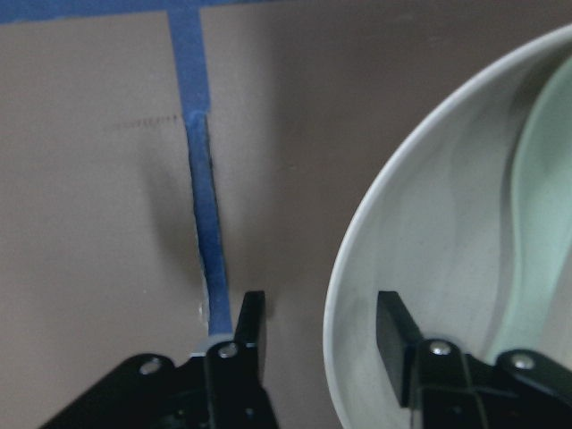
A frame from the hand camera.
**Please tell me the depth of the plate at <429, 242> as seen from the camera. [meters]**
0.150 m

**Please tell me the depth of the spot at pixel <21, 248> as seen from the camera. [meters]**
0.152 m

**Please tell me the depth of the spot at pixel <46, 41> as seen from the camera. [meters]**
0.131 m

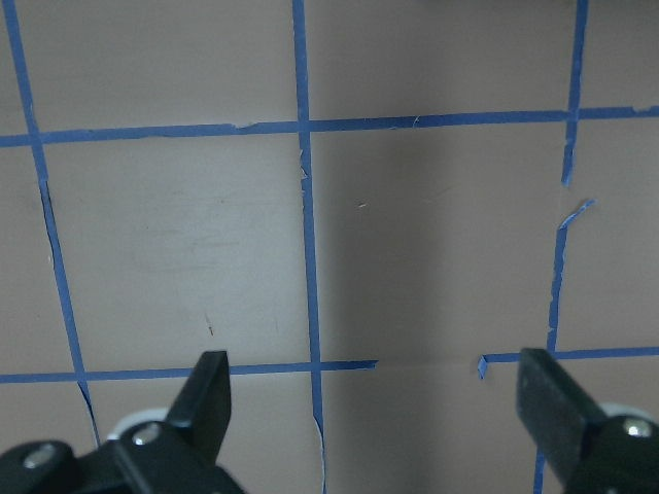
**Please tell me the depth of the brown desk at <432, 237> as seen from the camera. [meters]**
0.454 m

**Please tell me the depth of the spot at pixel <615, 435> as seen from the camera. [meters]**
0.097 m

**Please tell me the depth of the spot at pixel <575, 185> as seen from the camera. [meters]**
0.443 m

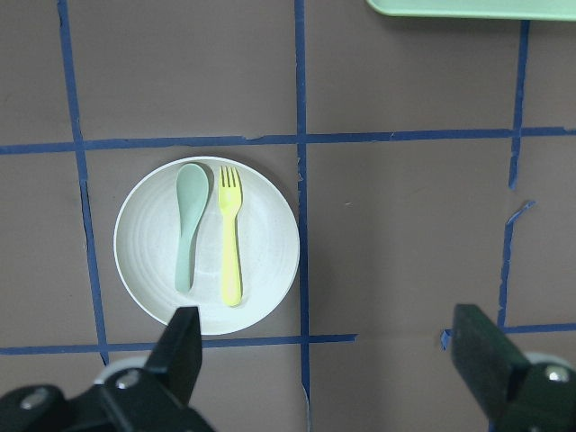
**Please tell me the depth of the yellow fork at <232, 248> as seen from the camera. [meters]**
0.469 m

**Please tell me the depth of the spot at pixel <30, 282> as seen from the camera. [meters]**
0.476 m

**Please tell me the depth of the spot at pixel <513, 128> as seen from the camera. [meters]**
0.463 m

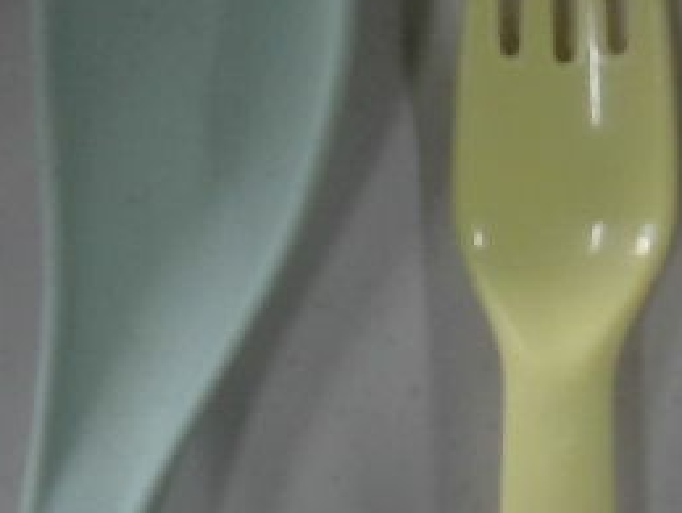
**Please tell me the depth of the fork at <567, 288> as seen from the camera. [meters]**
0.138 m

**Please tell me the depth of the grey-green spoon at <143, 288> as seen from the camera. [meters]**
0.143 m

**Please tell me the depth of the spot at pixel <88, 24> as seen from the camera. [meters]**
0.141 m

